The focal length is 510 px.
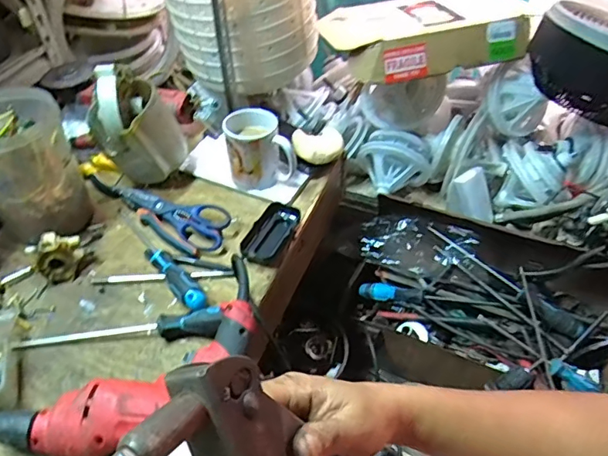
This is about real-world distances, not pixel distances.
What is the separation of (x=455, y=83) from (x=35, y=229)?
0.865m

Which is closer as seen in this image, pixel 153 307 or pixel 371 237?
pixel 153 307

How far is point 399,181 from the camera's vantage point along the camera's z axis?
983mm

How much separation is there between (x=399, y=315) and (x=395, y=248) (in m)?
0.124

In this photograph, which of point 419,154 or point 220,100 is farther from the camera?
point 220,100

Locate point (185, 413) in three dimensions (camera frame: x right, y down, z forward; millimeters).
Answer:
(-50, 78, 208)

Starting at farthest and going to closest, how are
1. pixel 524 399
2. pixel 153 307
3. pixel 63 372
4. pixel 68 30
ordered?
pixel 68 30
pixel 153 307
pixel 63 372
pixel 524 399

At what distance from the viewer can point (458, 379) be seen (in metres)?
0.847

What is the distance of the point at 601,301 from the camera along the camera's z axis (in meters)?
0.874

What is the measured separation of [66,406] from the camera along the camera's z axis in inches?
19.35

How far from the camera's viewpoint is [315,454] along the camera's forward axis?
0.259 metres

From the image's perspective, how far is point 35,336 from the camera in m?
0.623

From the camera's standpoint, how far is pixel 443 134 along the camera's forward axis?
93.8 cm

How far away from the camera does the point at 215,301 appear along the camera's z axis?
2.205 ft

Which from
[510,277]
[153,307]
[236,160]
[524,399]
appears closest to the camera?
[524,399]

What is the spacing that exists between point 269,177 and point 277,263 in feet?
0.516

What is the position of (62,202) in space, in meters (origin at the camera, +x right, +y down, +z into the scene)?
(-0.344, -0.036, 0.719)

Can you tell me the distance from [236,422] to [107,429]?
320 mm

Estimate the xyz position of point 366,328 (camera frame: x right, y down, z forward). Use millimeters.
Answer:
(109, 175, 875)

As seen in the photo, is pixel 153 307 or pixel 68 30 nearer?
pixel 153 307

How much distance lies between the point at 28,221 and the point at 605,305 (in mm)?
935

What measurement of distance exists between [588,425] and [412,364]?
1.705ft

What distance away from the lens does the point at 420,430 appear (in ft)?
1.132
